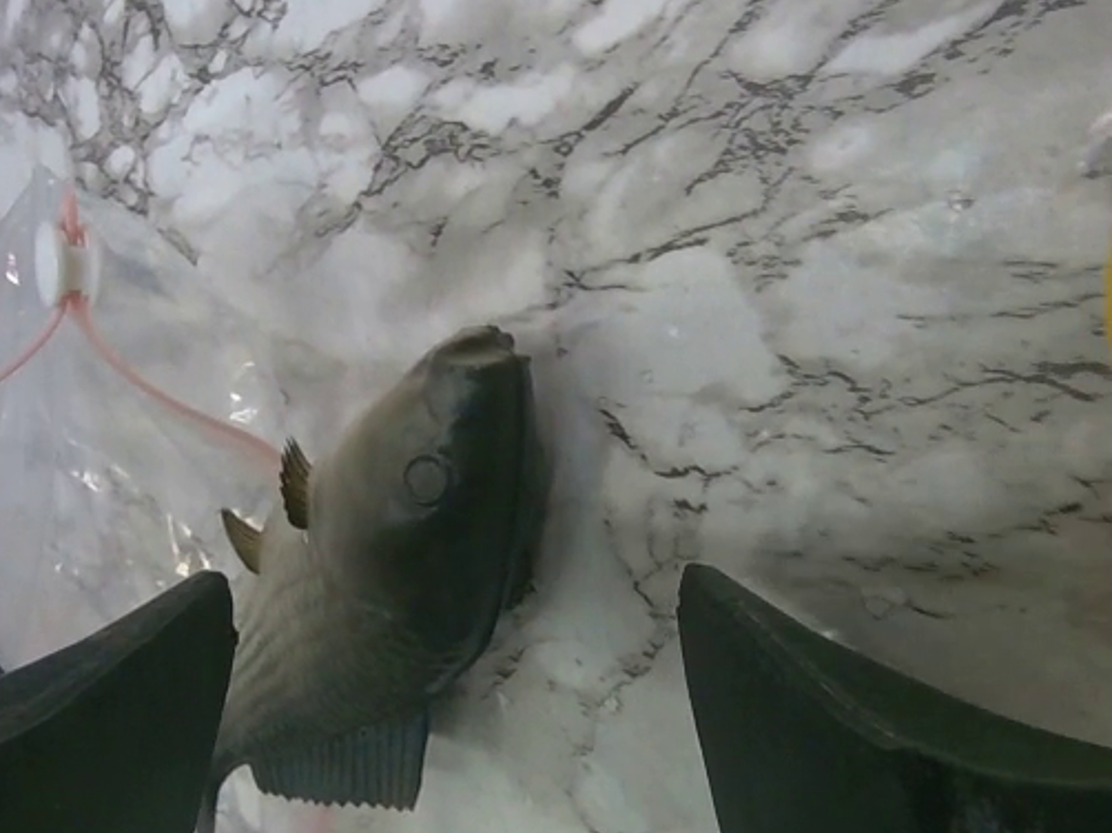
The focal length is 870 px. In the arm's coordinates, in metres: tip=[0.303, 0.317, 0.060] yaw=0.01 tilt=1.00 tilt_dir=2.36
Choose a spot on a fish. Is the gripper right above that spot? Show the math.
Fish: at (406, 550)
Going straight down, the gripper lands at: (615, 539)
Offset right in the picture ~ -0.018 m
Offset up in the picture ~ 0.002 m
Picture right, in the arm's axes = (cos(yaw), sin(yaw)) = (cos(0.01), sin(0.01)) = (1.000, 0.010)
Picture up, in the arm's axes = (-sin(yaw), cos(yaw)) = (-0.010, 1.000)
Move = offset right * picture right + offset up * picture up = -0.018 * (1.000, 0.010) + 0.002 * (-0.010, 1.000) = (-0.018, 0.002) m
Target = tip + move = (0.303, 0.317) + (-0.018, 0.002) = (0.285, 0.319) m
Length of the move = sqrt((-0.018)**2 + 0.002**2) = 0.018 m
Lined up (within 0.02 m)? 0.018 < 0.02, so yes
